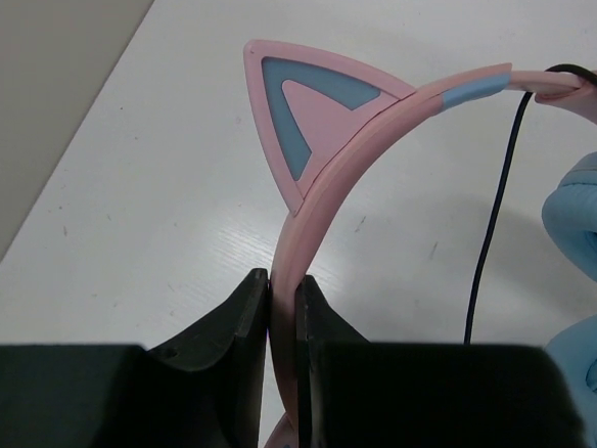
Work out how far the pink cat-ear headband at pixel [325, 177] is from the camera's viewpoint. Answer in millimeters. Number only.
121
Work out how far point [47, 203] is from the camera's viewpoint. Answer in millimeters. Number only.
405
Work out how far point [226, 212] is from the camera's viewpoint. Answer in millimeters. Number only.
371
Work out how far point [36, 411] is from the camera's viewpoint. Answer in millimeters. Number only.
30
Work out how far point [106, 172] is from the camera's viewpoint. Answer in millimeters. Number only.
401
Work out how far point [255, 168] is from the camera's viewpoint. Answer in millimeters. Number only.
375
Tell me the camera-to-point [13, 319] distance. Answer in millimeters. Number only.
385
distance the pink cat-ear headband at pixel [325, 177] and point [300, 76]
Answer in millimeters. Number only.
32
